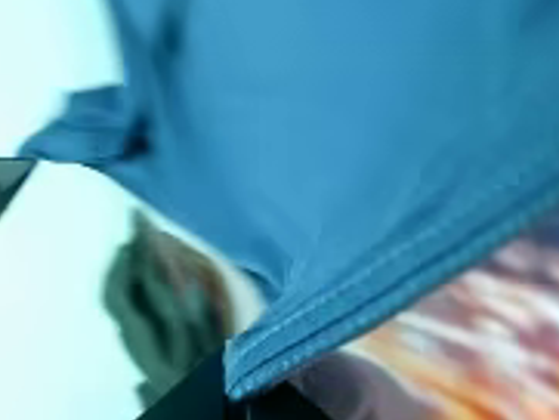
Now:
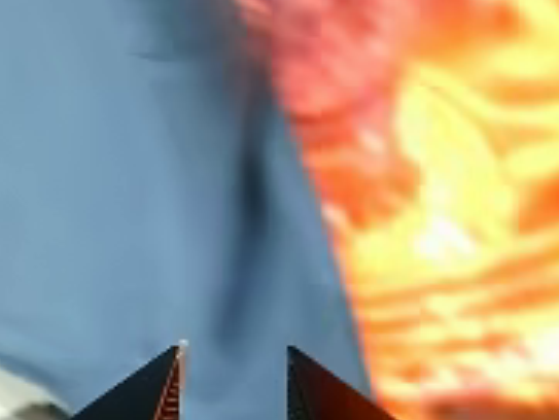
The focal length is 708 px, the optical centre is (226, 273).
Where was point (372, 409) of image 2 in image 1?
on the gripper
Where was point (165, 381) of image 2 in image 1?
on the gripper
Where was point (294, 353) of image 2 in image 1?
on the gripper
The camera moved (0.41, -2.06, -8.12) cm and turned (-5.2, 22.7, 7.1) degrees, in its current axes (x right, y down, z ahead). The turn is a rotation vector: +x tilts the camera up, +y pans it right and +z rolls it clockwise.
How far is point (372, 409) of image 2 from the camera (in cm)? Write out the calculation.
Match in image 1: it moves with the camera, so can't triangulate
Depth ≈ 13.0 cm
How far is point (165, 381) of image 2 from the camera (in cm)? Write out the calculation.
Match in image 1: it moves with the camera, so can't triangulate
Depth ≈ 14.1 cm
